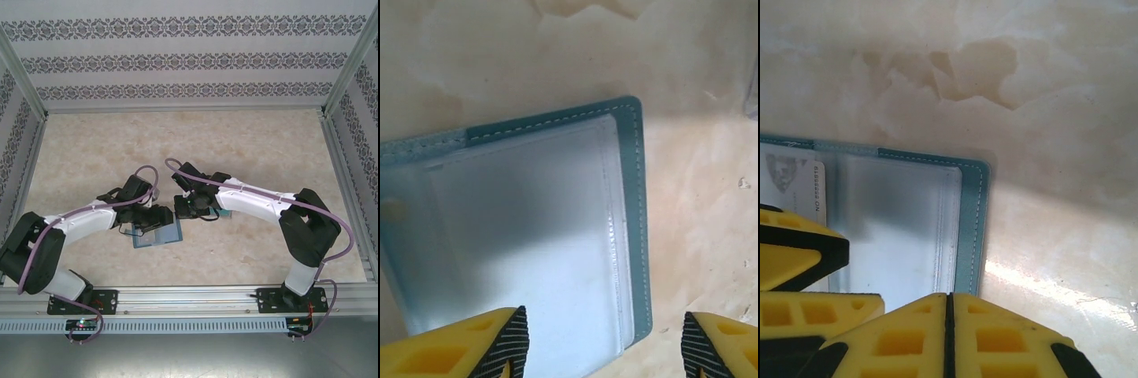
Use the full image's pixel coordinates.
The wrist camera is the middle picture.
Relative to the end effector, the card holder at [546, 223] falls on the left.
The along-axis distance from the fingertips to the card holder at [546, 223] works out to 2.4 cm.
